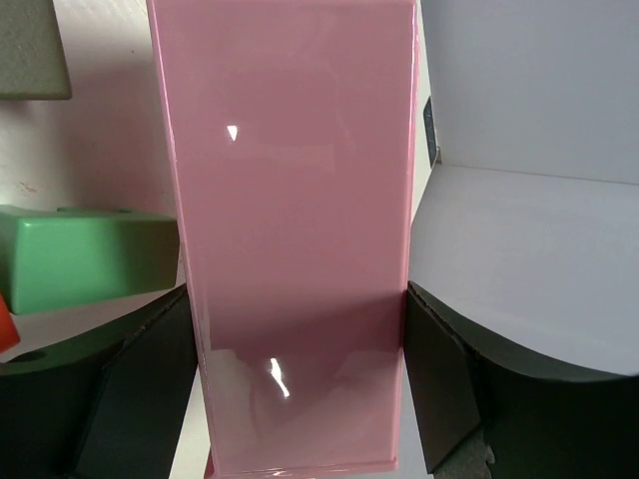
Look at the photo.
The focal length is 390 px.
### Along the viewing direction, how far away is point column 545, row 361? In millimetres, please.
76

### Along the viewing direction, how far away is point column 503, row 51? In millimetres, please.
454

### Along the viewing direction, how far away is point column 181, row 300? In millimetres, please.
120

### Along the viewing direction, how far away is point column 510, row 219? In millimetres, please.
564

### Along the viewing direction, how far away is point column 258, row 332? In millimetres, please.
128

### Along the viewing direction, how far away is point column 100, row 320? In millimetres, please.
167

